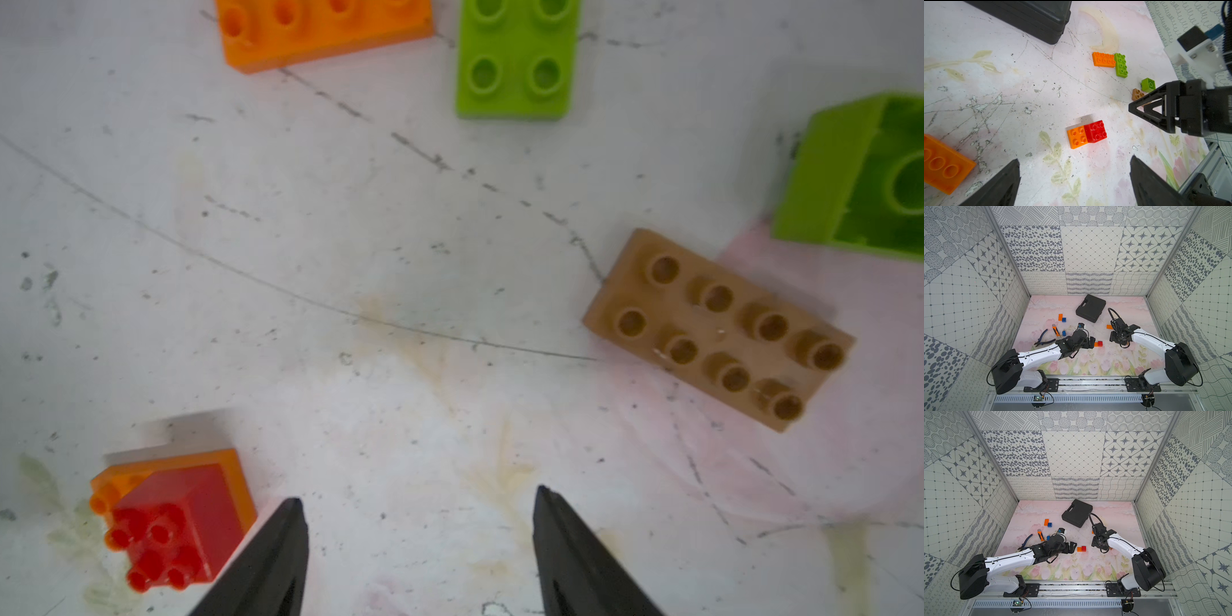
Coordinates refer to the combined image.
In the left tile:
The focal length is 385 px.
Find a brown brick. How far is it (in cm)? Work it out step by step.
Location: (718, 328)
Edge pixels: (610, 273), (820, 386)
Apparent size = √((820 - 610)² + (386 - 273)²) = 238 px
Real size ≈ 6.7 cm
Depth = focal length × real size / apparent size = 385 × 6.7 / 238 = 10.8 cm
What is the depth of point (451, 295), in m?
0.130
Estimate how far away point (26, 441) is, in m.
0.173
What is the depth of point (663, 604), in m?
0.142
